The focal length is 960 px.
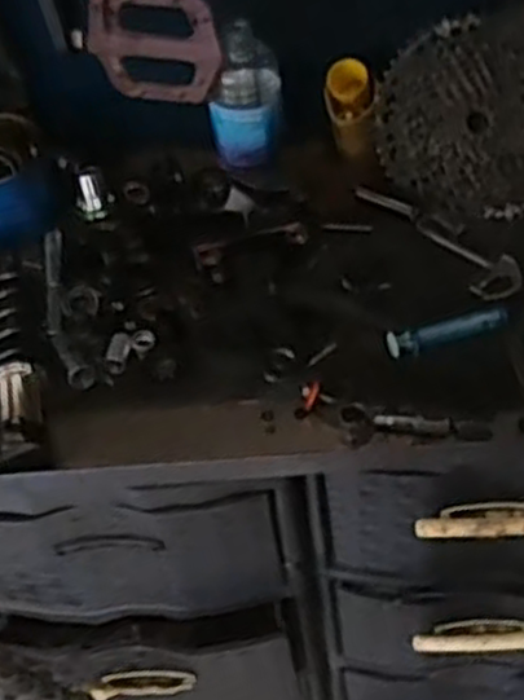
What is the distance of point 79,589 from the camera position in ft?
3.116

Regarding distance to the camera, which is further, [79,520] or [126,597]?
[126,597]

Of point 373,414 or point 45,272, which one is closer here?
point 373,414

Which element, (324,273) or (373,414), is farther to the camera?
(324,273)

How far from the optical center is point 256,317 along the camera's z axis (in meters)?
0.875

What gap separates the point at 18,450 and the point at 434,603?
0.449 meters

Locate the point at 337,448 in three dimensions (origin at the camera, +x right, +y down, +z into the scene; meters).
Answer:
(0.061, 0.080, 0.781)

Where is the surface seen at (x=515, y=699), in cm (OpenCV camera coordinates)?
(30.7, 42.3, 115.6)

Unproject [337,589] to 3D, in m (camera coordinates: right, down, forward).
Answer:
(0.076, 0.242, 0.978)

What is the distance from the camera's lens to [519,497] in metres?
0.862

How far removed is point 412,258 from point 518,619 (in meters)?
0.389

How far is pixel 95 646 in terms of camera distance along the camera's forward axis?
996 mm

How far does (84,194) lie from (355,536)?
1.406 ft

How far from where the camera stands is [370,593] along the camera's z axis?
961mm

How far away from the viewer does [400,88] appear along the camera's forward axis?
3.033ft

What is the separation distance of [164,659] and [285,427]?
33.5 centimetres

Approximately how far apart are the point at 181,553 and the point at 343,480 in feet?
0.549

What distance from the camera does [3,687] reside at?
0.944 m

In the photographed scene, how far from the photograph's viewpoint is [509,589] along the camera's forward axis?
0.959 m

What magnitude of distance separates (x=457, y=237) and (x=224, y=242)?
0.751 ft

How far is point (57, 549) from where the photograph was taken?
880 millimetres
